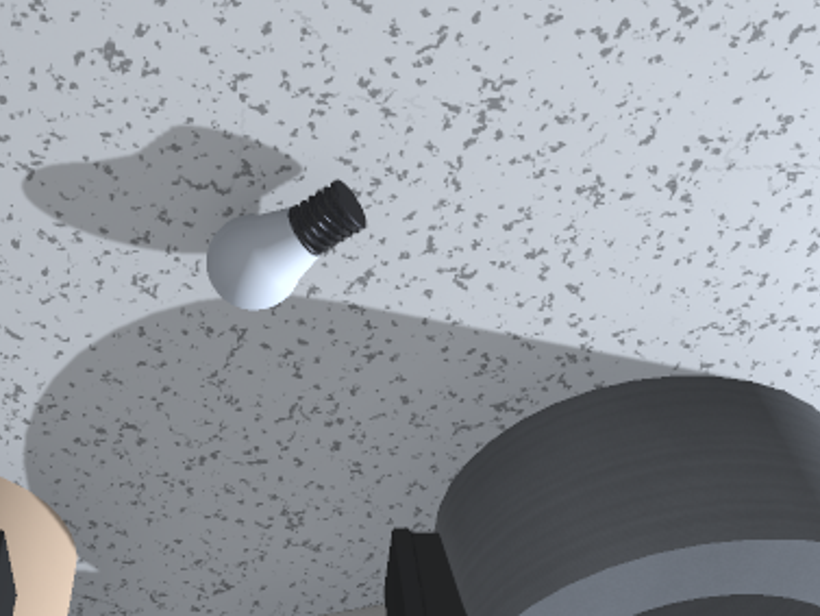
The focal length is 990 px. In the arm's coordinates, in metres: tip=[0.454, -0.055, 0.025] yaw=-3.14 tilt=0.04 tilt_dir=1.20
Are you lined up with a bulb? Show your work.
Bulb: at (279, 247)
Spot straight below the gripper: (220, 194)
Gap right in the picture ≈ 0.012 m
Gap up in the picture ≈ -0.001 m
Picture right, in the arm's axes = (cos(yaw), sin(yaw)) = (cos(-3.14), sin(-3.14)) = (-1.000, -0.002)
Picture up, in the arm's axes = (-sin(yaw), cos(yaw)) = (0.002, -1.000)
Move = gap right × picture right + gap up × picture up = 0.012 × (-1.000, -0.002) + (-0.001) × (0.002, -1.000) = (-0.012, 0.001) m
Target = tip + move = (0.454, -0.055) + (-0.012, 0.001) = (0.442, -0.054) m
Length of the move = √((-0.012)² + 0.001²) = 0.012 m
Lined up (within 0.02 m)? 0.012 < 0.02, so yes
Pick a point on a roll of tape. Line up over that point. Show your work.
Roll of tape: at (677, 512)
Spot straight below the gripper: (220, 194)
Gap right in the picture ≈ 0.101 m
Gap up in the picture ≈ -0.054 m
Picture right, in the arm's axes = (cos(yaw), sin(yaw)) = (cos(-3.14), sin(-3.14)) = (-1.000, -0.002)
Picture up, in the arm's axes = (-sin(yaw), cos(yaw)) = (0.002, -1.000)
Move = gap right × picture right + gap up × picture up = 0.101 × (-1.000, -0.002) + (-0.054) × (0.002, -1.000) = (-0.101, 0.054) m
Target = tip + move = (0.454, -0.055) + (-0.101, 0.054) = (0.353, -0.001) m
Length of the move = √((-0.101)² + 0.054²) = 0.115 m
Lined up to begin with (within 0.02 m)? 0.115 ≥ 0.02, so no
